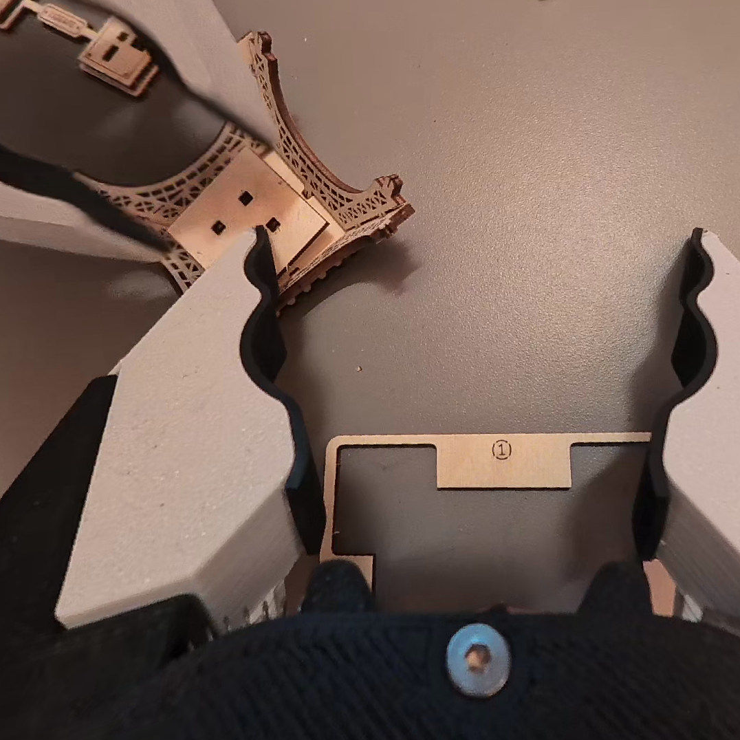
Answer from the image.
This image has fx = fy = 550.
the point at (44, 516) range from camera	3.1 inches
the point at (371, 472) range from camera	6.0 inches
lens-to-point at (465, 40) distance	6.0 inches
